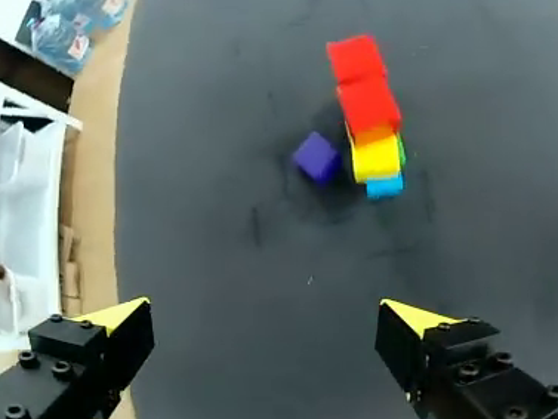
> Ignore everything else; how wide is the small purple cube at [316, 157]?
3.7 cm
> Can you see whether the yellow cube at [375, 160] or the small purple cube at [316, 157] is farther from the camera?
the small purple cube
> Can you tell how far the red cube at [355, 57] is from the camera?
17.2 cm
